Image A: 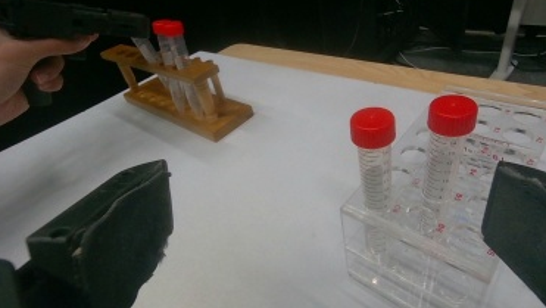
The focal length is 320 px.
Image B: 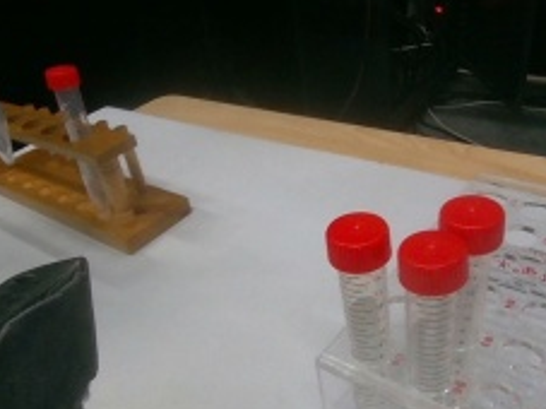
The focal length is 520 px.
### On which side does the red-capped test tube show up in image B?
right

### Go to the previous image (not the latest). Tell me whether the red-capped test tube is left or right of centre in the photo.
right

